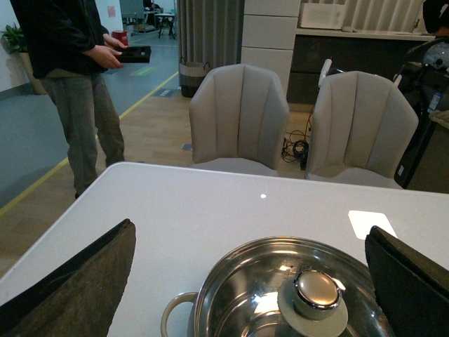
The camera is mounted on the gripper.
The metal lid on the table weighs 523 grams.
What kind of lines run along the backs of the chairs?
Vertical seams
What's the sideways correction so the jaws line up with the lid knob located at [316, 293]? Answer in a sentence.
I need to move sideways to line up with the lid knob located at [316, 293], and the move is 0.079 m to the right.
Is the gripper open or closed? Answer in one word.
Open
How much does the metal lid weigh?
The metal lid weighs 523 grams.
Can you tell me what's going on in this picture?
A gripper reaches over a white table toward a shiny metal lid with a knob, with two padded chairs and a standing person in the background.
